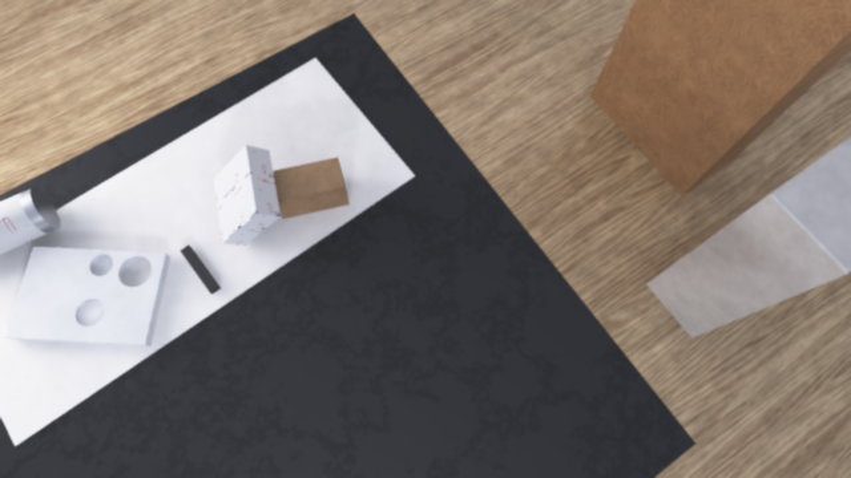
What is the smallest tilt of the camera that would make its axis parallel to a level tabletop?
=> About 69°.
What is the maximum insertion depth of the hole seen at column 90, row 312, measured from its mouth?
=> About 0.2 inches.
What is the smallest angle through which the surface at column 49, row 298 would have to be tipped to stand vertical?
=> About 90°.
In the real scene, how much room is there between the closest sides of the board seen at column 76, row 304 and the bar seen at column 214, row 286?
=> About 0.7 inches.
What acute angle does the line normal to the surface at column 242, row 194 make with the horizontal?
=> About 44°.
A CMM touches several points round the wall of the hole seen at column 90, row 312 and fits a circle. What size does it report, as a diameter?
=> About 1.6 inches.
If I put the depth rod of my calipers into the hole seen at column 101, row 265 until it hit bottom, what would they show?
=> About 0.4 inches.
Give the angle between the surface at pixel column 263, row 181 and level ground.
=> About 44°.
